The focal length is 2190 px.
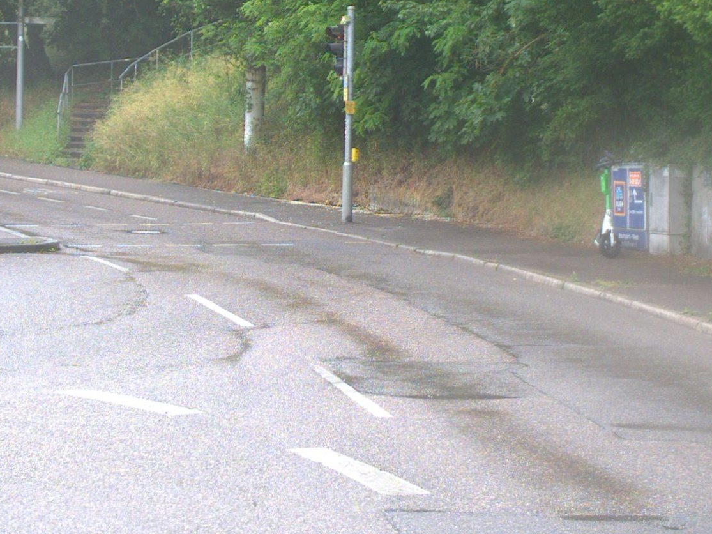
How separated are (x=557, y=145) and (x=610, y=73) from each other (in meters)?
5.45

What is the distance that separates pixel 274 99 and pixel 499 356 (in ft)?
84.8

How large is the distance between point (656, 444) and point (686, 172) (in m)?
14.8

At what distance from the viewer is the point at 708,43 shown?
24795 millimetres

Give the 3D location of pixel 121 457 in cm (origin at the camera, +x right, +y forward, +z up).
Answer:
(-121, 1132, -98)

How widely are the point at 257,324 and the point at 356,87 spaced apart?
17.8 meters

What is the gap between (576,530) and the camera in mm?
9522

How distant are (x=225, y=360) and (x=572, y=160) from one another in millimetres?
16019

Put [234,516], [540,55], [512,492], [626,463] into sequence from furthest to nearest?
[540,55] → [626,463] → [512,492] → [234,516]

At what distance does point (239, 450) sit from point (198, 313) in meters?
8.58

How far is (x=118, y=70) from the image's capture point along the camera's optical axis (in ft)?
180

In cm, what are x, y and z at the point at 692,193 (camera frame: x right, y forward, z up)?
(409, 2666, 88)

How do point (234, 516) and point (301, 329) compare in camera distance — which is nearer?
point (234, 516)

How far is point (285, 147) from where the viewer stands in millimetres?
41121

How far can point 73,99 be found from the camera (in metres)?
53.0

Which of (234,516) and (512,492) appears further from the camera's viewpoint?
(512,492)

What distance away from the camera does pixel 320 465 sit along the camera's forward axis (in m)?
10.9

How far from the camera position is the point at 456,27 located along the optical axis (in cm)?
3095

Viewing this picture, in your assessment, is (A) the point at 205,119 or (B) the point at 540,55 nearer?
(B) the point at 540,55

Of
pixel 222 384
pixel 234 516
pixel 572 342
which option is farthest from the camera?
pixel 572 342

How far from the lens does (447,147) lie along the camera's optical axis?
119 feet

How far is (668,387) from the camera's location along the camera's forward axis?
14.9m

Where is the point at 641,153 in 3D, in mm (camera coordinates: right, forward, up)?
(4007, 30779, 1583)
